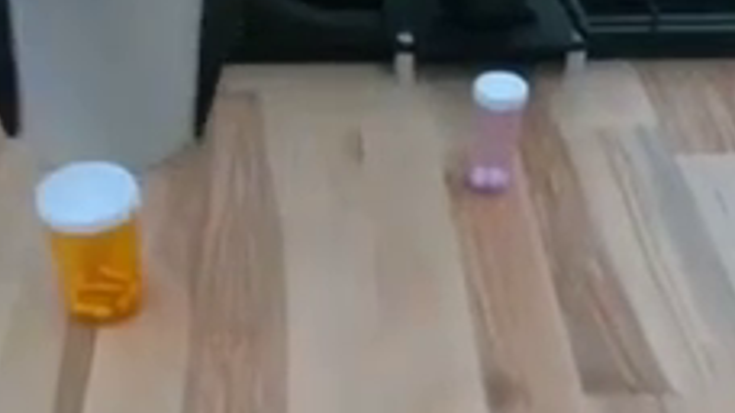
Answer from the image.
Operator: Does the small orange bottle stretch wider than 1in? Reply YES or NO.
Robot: YES.
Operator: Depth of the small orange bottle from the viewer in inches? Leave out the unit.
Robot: 18.2
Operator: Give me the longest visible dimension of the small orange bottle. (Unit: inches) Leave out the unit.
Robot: 2.9
